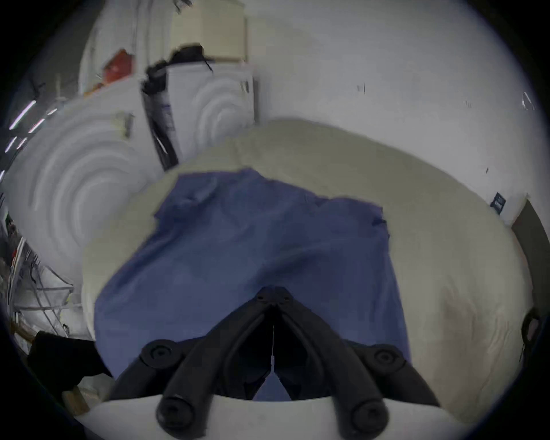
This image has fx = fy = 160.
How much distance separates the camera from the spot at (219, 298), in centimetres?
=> 17.5 centimetres
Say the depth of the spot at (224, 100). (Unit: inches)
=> 24.0 inches
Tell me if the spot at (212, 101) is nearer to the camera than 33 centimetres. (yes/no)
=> no
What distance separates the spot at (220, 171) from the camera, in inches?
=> 13.7 inches
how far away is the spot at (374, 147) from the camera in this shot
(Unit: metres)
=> 0.585 metres
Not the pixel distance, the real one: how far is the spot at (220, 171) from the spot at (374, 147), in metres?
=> 0.644 metres
